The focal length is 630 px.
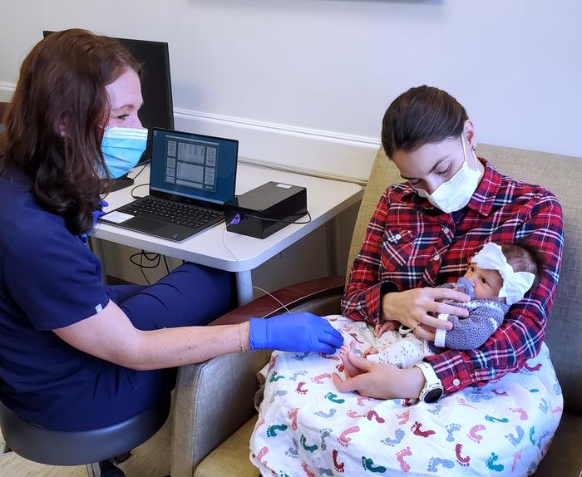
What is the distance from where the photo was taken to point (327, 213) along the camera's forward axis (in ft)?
5.88

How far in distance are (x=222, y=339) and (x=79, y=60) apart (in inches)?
24.2

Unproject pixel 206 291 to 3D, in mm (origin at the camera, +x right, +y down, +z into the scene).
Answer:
(-214, 134, 1589)

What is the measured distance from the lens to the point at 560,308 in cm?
141

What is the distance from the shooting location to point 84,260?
1.15 meters

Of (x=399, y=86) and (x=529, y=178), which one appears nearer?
(x=529, y=178)

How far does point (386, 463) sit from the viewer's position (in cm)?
108

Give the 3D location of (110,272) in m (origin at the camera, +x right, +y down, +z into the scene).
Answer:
(-0.80, 0.15, 2.78)

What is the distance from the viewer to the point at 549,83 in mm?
1613

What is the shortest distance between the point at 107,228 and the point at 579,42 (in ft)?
4.31

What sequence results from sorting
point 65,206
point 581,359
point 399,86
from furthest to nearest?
point 399,86 > point 581,359 > point 65,206

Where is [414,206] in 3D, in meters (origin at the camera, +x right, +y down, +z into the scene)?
(0.29, -0.07, 1.46)

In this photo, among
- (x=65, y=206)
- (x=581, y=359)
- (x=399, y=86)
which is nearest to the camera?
(x=65, y=206)

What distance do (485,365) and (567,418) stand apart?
15.6 inches

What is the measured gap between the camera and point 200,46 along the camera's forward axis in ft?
7.18

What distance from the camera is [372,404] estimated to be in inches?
47.4

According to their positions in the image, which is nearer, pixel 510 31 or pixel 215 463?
pixel 215 463

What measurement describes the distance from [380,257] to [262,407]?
1.57 ft

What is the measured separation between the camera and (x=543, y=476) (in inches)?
50.8

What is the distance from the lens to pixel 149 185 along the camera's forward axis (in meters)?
1.99

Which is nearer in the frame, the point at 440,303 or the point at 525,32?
the point at 440,303

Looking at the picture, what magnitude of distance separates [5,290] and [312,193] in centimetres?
100

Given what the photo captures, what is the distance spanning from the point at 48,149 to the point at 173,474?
78cm
